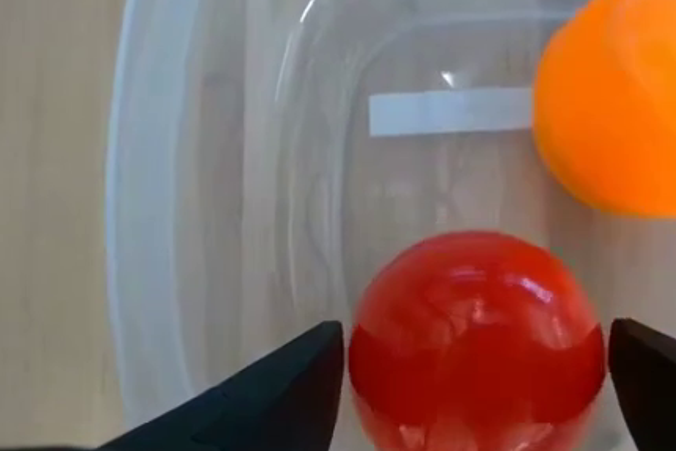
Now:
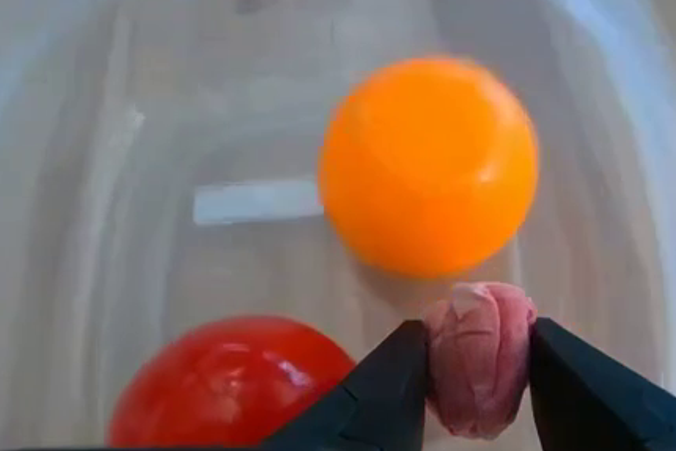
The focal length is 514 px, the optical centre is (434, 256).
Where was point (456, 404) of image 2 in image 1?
moved
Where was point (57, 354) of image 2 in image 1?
[244, 265]
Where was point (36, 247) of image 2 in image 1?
[206, 151]
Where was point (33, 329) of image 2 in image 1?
[218, 238]
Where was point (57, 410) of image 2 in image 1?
[253, 320]
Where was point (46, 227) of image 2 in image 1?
[212, 128]
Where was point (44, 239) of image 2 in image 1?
[212, 142]
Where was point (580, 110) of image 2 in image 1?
out of view
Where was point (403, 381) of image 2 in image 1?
on the gripper
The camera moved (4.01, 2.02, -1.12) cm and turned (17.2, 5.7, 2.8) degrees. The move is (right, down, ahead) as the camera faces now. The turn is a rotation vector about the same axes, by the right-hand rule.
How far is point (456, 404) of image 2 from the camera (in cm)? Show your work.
In image 1: it moved, so can't triangulate
Depth by eye ≈ 9.4 cm
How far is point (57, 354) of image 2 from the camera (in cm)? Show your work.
In image 1: (244, 265)
Lens distortion: small
Without the rotation = (244, 265) rotated by (-17.2, -5.7, -2.8) degrees = (175, 441)
Parallax in x = 175 − 57 = 118 px
Pixels from centre = 175 − 434 = -259 px
Depth = (focal length × move right − pixels from centre × move ahead) / parallax = (514 × 4.01 − (-259) × (-1.12)) / 118 = (2061.14 − 290.08) / 118 = 1771.06 / 118 = 15.0 cm
